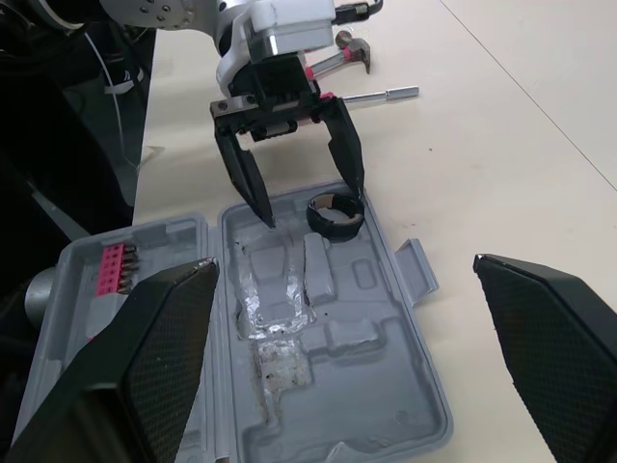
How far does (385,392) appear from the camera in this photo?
0.718ft

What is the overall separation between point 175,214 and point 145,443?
28.9 centimetres

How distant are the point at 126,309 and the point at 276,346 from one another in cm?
18.5

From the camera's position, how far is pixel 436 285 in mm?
235

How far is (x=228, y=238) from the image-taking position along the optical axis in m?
0.298

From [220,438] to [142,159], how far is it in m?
0.284

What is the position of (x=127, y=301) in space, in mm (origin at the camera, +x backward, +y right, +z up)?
(-70, -34, -13)

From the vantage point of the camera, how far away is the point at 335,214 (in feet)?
0.979

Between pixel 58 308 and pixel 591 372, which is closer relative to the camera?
pixel 591 372

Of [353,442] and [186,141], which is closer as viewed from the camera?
[353,442]

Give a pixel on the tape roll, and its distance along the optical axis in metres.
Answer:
(335, 225), 0.277 metres

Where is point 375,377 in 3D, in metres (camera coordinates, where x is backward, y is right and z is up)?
(-0.225, 0.038, -0.087)

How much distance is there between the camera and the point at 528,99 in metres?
0.368

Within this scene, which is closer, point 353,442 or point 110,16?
point 353,442

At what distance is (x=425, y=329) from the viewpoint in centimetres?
24.2

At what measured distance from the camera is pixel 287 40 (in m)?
0.195

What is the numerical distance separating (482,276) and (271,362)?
0.171m

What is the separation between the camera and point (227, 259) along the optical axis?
284mm
